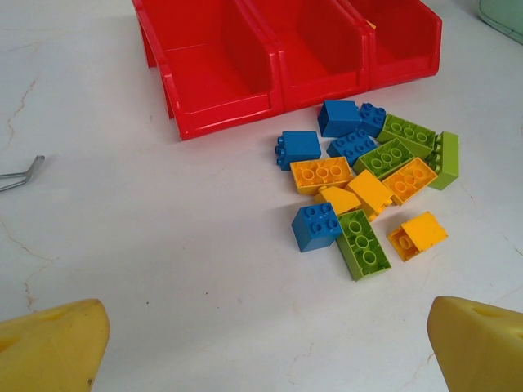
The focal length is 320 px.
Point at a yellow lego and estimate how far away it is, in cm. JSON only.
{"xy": [418, 234], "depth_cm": 30.8}
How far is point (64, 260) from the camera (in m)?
0.283
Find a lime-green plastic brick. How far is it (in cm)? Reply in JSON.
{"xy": [365, 259], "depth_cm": 30.6}
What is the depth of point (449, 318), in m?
0.084
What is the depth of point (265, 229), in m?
0.321
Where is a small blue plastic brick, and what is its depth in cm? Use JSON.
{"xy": [316, 228], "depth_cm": 28.8}
